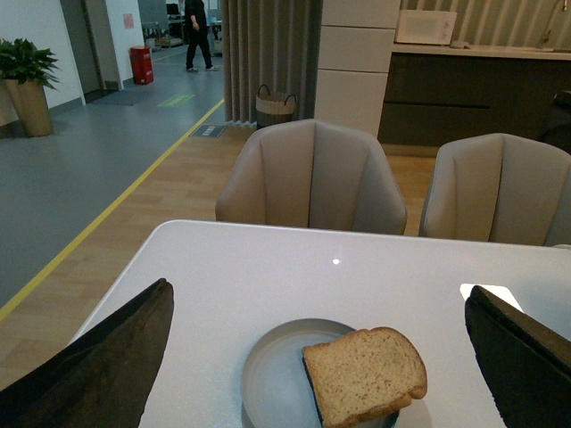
The gap from the gripper tips to the bread at x=366, y=373 is around 15.0 inches.
